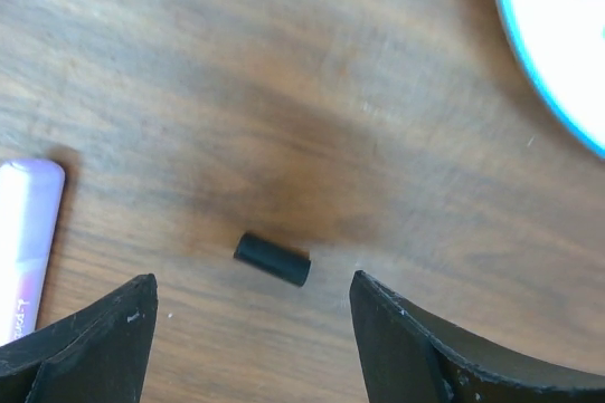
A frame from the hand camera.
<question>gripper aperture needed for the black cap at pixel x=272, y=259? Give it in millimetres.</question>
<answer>About 13 millimetres.</answer>
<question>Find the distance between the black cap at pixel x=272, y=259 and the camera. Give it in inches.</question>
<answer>Looks like 7.1 inches.</answer>
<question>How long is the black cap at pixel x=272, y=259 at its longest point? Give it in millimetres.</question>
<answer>Best guess, 32 millimetres.</answer>
